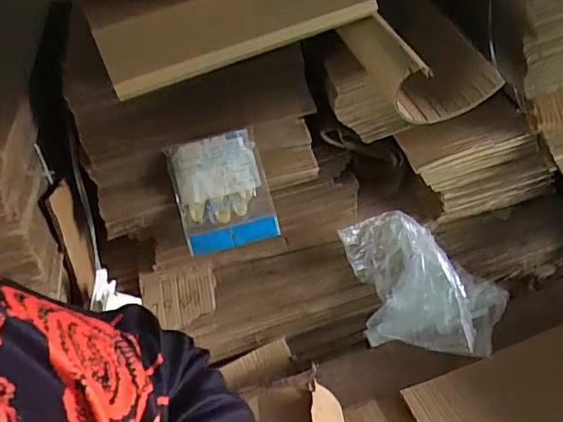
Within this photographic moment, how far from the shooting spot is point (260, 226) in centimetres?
79.4

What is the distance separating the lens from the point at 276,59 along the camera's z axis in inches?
26.99

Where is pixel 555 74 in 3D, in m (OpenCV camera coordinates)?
(0.398, -0.198, 0.750)

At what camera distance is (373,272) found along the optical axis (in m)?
0.871

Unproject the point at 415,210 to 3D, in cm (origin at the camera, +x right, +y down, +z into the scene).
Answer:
(22.0, -0.1, 86.8)

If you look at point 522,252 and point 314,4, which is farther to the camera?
point 522,252

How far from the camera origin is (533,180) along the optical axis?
87.6 centimetres

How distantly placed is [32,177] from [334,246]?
0.457 meters

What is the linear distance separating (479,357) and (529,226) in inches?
12.04

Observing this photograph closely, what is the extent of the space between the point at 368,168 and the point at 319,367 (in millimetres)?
340

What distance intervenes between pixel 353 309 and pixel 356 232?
13.9 cm

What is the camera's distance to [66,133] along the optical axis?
80.7 cm

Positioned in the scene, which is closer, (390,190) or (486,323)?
(486,323)

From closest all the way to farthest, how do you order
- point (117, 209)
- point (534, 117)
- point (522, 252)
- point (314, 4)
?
point (314, 4) < point (534, 117) < point (117, 209) < point (522, 252)

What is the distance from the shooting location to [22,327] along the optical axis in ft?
0.720

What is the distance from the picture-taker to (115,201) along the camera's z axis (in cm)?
84.9

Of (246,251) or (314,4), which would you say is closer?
(314,4)

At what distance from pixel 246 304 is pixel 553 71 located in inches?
22.99

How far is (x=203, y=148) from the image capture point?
0.783 meters

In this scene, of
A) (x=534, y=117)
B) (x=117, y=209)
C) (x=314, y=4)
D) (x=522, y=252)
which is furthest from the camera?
(x=522, y=252)

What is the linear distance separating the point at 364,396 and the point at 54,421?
64.4 cm

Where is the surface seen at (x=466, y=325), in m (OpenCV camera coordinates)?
(0.272, 0.170, 0.772)

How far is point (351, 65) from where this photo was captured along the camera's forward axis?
0.824m
